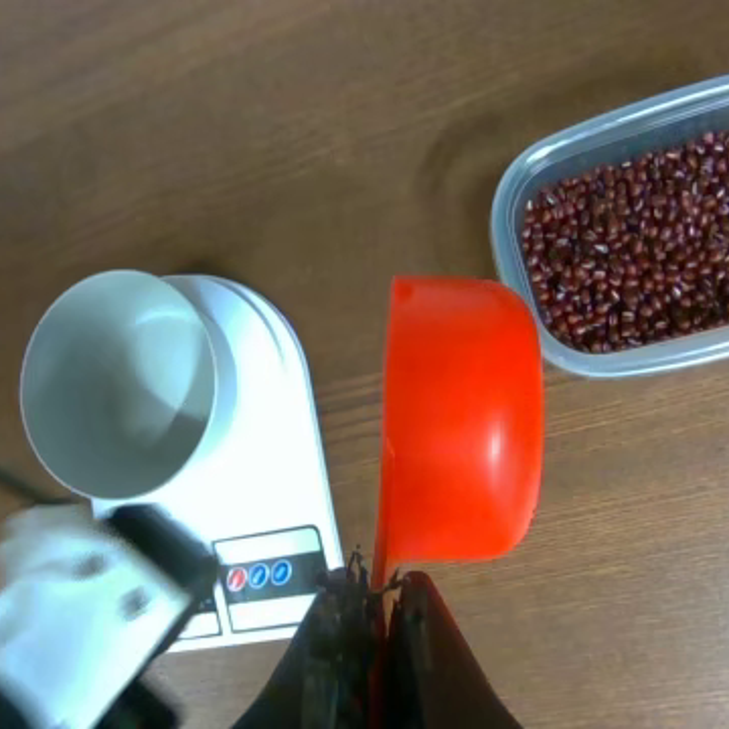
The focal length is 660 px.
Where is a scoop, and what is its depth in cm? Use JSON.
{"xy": [464, 365], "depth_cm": 10.9}
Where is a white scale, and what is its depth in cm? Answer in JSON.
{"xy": [248, 497], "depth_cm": 38.0}
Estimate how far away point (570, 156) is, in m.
0.31
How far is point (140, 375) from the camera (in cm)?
38.6
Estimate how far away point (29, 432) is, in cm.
35.0
